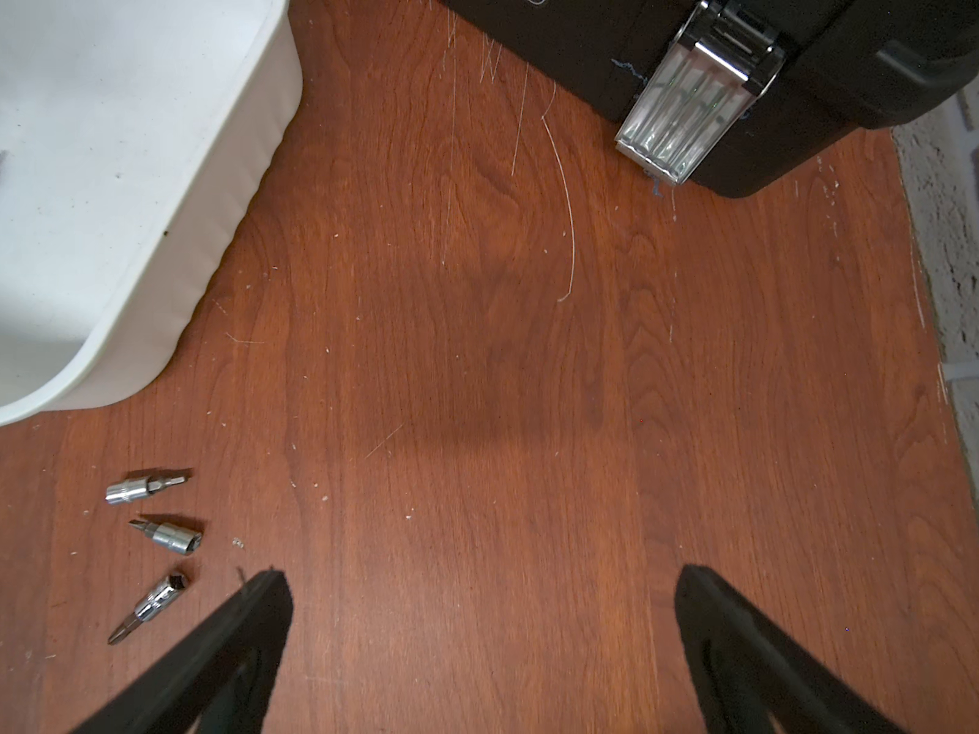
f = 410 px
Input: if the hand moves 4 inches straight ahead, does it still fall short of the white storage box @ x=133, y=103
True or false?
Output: True
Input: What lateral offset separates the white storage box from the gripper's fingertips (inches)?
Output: 8.1 to the left
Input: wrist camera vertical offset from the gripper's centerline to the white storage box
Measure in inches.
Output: 4.2 up
